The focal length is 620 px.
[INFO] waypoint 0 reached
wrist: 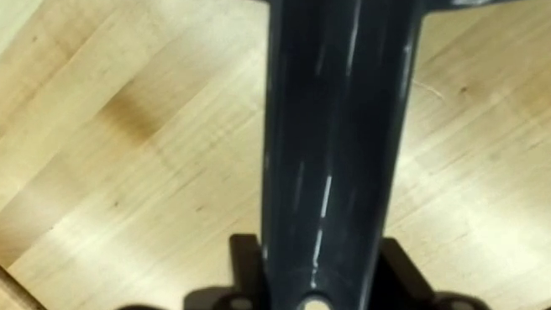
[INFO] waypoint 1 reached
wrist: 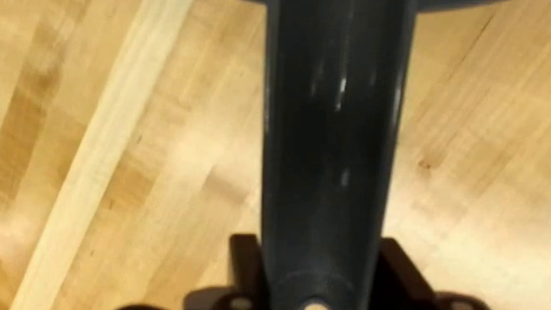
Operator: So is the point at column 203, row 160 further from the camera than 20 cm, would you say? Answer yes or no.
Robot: yes
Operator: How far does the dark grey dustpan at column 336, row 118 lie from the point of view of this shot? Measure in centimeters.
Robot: about 16 cm
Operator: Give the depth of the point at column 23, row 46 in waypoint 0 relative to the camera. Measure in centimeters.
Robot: about 29 cm
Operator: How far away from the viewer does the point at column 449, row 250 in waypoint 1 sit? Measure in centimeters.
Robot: about 34 cm
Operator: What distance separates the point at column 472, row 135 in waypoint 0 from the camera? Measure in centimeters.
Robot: about 27 cm
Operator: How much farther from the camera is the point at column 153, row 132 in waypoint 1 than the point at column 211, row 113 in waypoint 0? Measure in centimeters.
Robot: 8 cm
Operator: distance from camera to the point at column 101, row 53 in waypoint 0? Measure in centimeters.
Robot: about 28 cm
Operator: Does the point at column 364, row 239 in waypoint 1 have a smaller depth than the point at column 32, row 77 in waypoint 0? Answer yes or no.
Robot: yes
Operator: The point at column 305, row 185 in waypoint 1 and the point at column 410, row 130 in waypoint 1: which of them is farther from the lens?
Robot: the point at column 410, row 130 in waypoint 1
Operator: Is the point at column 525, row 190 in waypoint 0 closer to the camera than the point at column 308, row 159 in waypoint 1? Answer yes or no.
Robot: no
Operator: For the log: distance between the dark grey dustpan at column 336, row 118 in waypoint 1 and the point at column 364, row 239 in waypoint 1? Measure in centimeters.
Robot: about 3 cm
